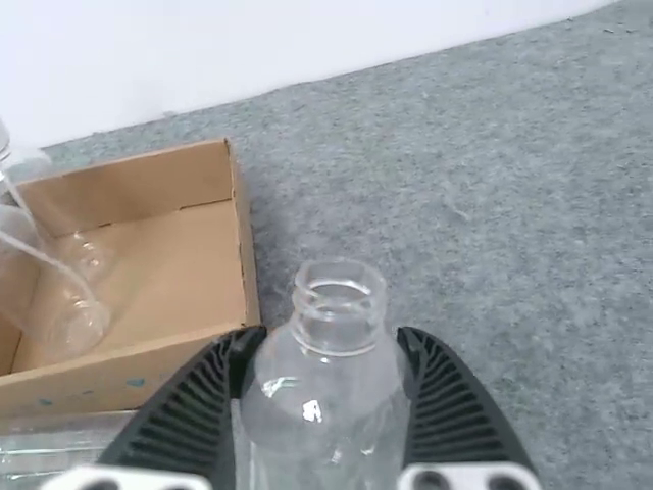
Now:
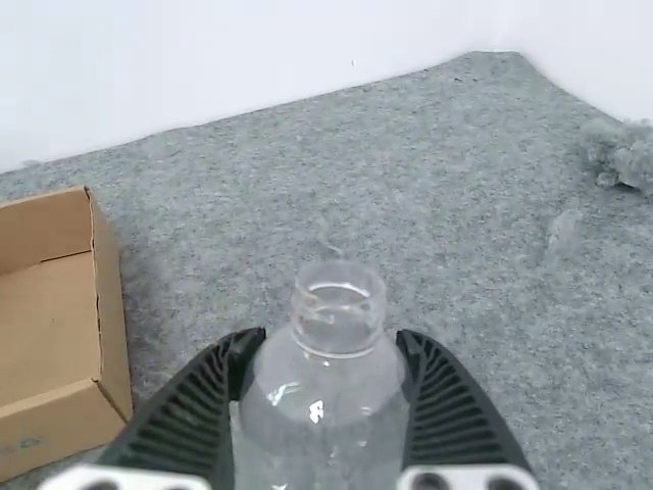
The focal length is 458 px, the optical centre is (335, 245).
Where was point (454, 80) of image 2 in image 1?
[603, 31]
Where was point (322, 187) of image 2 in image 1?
[449, 148]
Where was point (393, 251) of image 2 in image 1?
[525, 221]
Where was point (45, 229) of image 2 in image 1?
[188, 177]
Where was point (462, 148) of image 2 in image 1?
[611, 110]
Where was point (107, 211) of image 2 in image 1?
[238, 163]
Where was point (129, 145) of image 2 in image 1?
[256, 99]
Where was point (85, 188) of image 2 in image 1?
[225, 140]
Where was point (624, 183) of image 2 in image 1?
out of view
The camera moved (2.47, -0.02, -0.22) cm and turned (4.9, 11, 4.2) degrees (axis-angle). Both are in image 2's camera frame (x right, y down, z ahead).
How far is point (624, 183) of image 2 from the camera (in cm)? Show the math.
In image 1: out of view, so can't triangulate
Depth: about 38.9 cm
